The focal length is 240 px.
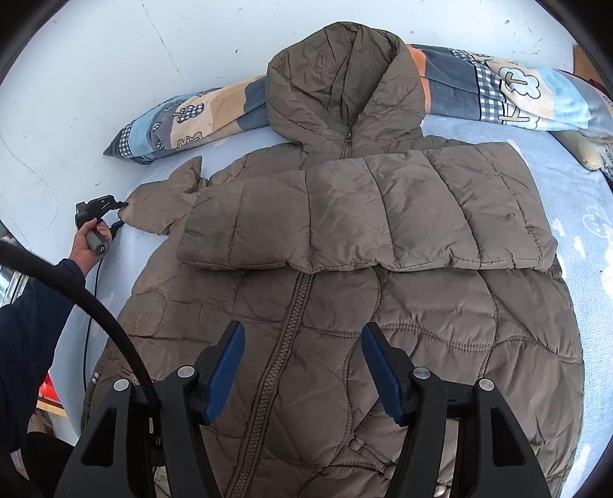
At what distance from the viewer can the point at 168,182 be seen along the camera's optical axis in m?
0.334

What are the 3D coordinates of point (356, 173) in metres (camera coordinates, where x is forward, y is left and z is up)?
(0.229, -0.058, 0.094)

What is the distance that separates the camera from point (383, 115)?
0.952ft

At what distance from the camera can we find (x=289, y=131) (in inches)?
13.93

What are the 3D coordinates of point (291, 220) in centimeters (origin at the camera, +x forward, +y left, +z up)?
(20.5, 0.9, 3.8)

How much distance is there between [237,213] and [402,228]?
0.151 meters

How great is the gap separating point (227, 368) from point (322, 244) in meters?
0.125

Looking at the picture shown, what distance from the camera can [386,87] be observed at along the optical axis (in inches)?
10.54

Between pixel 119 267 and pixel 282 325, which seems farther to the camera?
pixel 119 267

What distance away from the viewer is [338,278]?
17.9cm

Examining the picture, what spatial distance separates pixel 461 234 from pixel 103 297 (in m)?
0.546

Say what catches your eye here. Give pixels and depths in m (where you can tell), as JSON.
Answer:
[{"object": "black cable", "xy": [86, 295]}, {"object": "brown quilted hooded jacket", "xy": [345, 299], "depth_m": 0.167}, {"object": "rolled patterned blanket", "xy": [199, 115], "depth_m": 0.530}, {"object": "light blue blanket", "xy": [575, 180]}, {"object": "white wall", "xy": [96, 77]}]

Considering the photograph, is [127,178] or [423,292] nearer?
[423,292]

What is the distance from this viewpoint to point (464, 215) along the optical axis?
0.158 meters

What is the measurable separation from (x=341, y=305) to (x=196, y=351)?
126 mm

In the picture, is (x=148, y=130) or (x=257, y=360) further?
(x=148, y=130)

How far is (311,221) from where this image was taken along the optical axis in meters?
0.204

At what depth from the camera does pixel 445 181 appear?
0.610 feet
